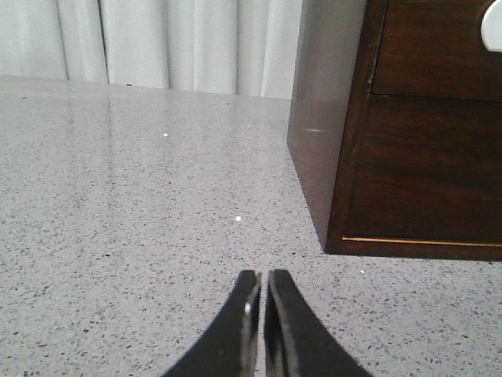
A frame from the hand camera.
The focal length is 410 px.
Q1. Is the drawer at (440, 46) beyond where the jaws end up after a 10cm advance along their pointing direction? Return a boolean.
A1. true

Q2. To aim at the drawer at (440, 46), where should the TCP go, across and up or down, in cm?
A2. 10.3cm right, 6.2cm up

